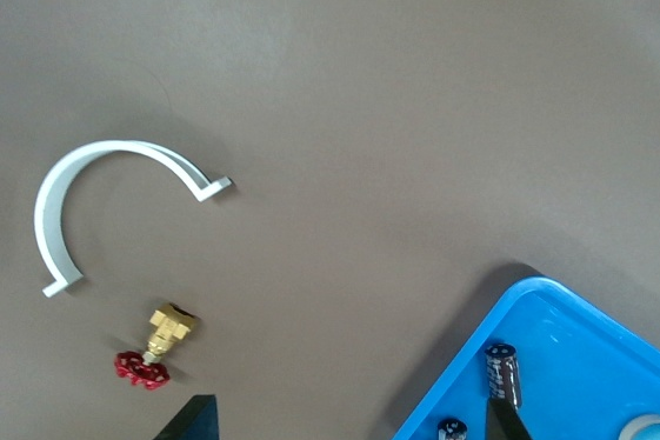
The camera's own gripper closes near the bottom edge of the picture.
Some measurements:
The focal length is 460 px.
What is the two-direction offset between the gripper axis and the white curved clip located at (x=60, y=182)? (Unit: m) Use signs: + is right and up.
-0.274, 0.100
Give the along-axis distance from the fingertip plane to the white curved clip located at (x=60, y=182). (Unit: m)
0.246
